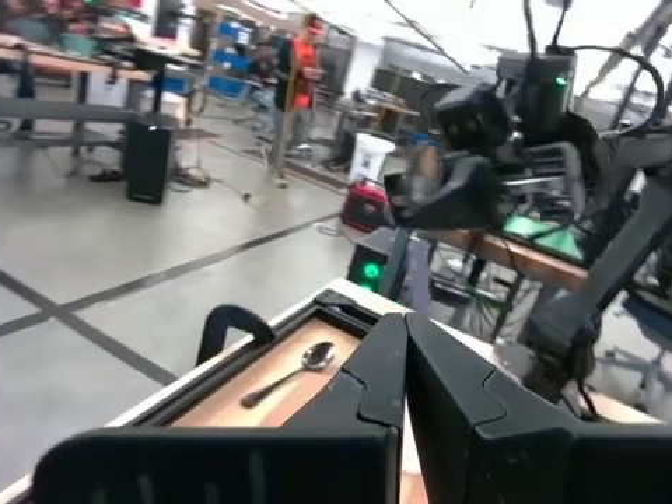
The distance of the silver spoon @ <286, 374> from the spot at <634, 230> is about 19.9 inches.
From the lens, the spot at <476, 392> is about 2.6 inches away.
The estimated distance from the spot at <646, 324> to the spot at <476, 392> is 111.1 inches.
